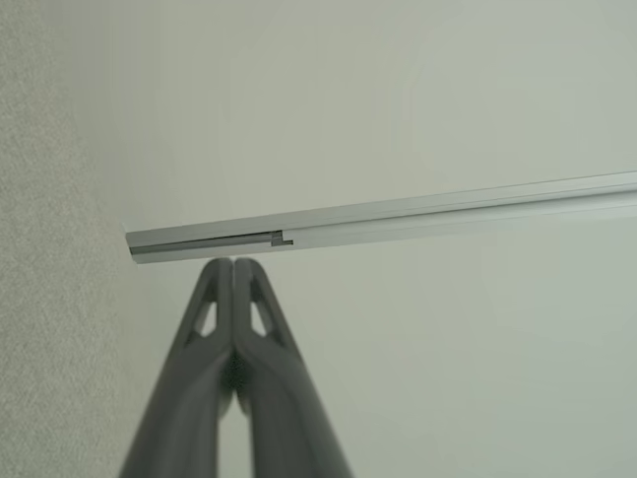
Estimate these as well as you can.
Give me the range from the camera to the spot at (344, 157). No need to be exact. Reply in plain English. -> Roughly 0.70 m from the viewpoint.
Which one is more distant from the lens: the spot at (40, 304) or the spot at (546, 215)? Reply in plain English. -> The spot at (546, 215), I'd say.
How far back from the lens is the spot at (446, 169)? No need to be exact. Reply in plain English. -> It's roughly 0.72 m from the lens.
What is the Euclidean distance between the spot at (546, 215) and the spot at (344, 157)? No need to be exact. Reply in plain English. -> They're about 0.32 m apart.
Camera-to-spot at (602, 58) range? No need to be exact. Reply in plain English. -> It's roughly 0.67 m from the lens.
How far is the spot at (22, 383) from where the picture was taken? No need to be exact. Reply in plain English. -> The camera is 0.23 m from the spot at (22, 383).
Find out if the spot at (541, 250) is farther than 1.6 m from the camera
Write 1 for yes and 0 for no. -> 0
